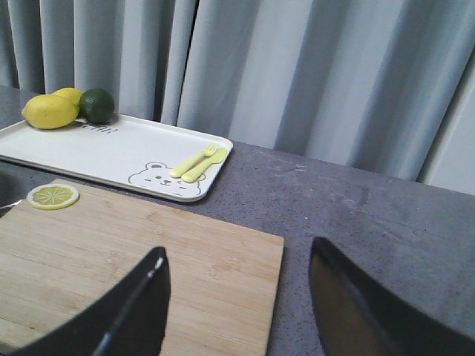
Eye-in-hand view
### how far left-right is the cutting board seen at (63,256) relative to the hand
Answer in inches.
left by 7.2

### Going 4.6 inches along the direction the fingers point: short of the cutting board seen at (63,256) still? Write 1 for yes and 0 for no.
1

